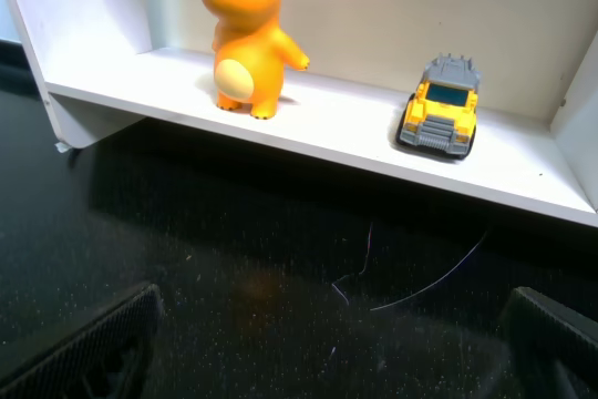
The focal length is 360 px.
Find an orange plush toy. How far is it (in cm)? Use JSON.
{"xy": [254, 48], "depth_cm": 30.8}
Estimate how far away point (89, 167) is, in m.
0.414
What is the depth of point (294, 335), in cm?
25.8
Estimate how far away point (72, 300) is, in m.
0.264
